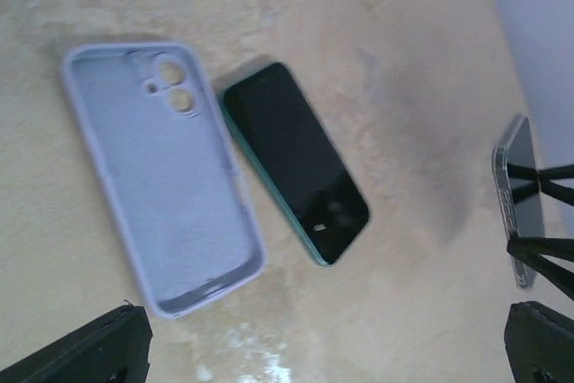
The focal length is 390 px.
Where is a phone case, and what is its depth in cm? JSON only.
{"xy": [152, 123], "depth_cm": 22.4}
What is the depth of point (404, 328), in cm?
33.7
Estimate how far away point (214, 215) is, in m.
0.238
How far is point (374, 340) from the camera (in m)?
0.311
